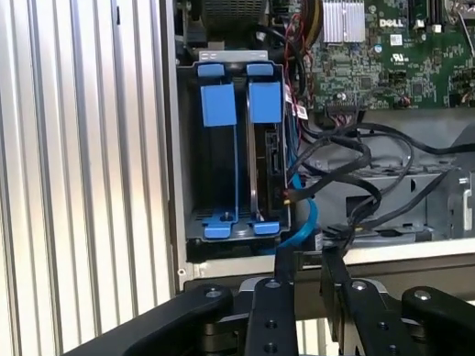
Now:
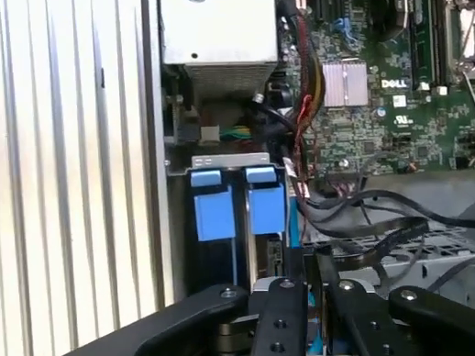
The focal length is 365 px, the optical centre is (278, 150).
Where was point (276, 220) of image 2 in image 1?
[273, 113]
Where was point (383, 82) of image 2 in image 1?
[381, 21]
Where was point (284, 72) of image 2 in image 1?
[287, 8]
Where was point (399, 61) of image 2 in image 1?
[396, 1]
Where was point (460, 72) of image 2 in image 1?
[455, 12]
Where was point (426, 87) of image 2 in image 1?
[421, 24]
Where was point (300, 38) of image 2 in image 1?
out of view
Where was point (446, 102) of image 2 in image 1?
[441, 41]
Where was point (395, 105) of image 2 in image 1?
[392, 43]
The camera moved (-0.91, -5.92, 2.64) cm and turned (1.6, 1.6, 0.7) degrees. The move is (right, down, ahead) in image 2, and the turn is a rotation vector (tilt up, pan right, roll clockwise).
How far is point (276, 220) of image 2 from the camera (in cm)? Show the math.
In image 1: (273, 113)
Lens distortion: small
With the camera's turn undone = (273, 113) rotated by (-1.6, -1.6, -0.7) degrees = (262, 123)
Parallax in y = 123 - 220 = -97 px
Pixels from centre = 123 - 150 = -27 px
Depth = (focal length * move down - pixels from centre * move ahead) / parallax = (365 * (-5.92) - (-27) * 2.64) / (-97) = (-2160.8 - (-71.28)) / (-97) = -2089.52 / (-97) = 21.5 cm
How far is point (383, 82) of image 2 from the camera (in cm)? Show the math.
In image 1: (381, 21)
Lens distortion: small
With the camera's turn undone = (381, 21) rotated by (-1.6, -1.6, -0.7) degrees = (368, 32)
Parallax in y = 32 - 82 = -50 px
Pixels from centre = 32 - 150 = -118 px
Depth = (focal length * move down - pixels from centre * move ahead) / parallax = (365 * (-5.92) - (-118) * 2.64) / (-50) = (-2160.8 - (-311.52)) / (-50) = -1849.28 / (-50) = 37.0 cm
